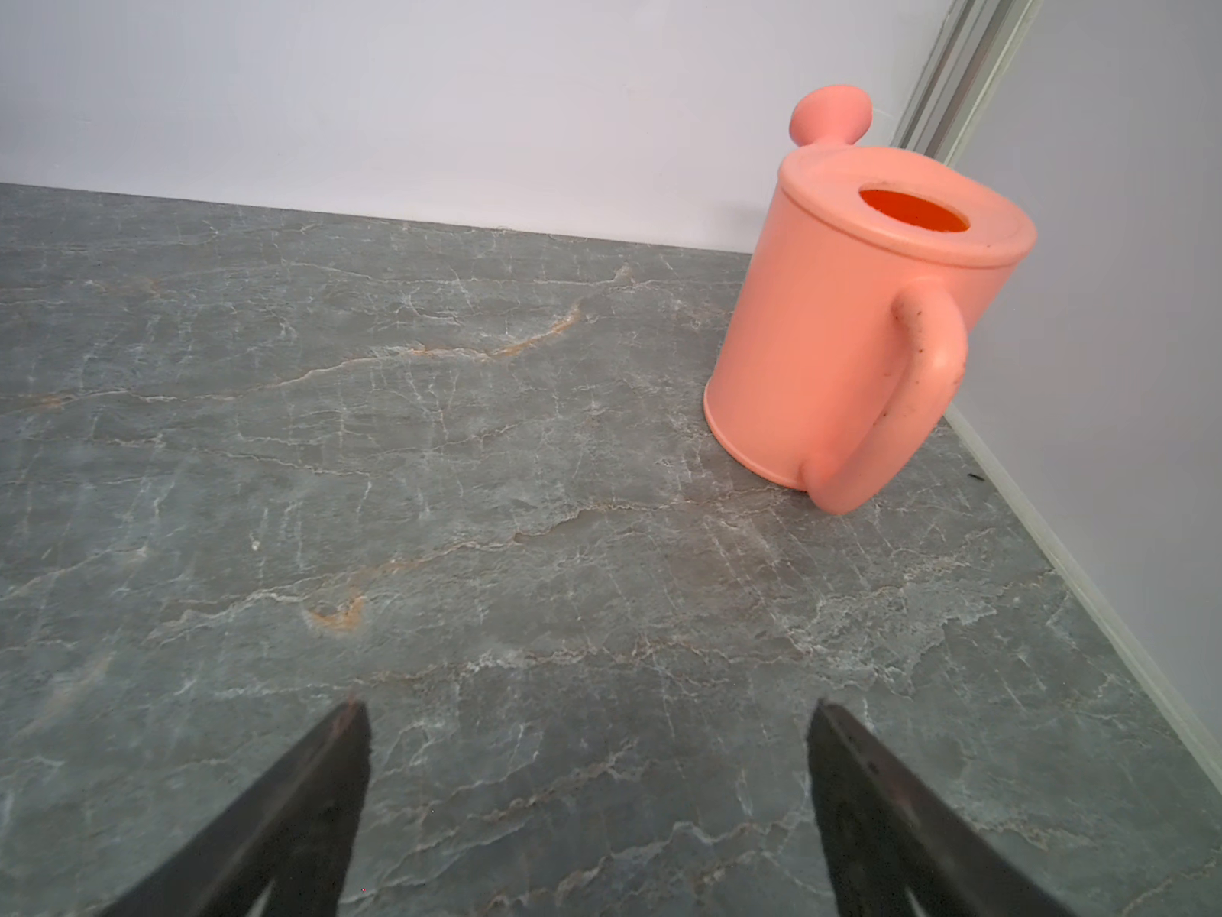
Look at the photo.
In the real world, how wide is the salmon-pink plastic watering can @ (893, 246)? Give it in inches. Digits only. 3.6
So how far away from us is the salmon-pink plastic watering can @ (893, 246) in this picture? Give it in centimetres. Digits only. 17.4
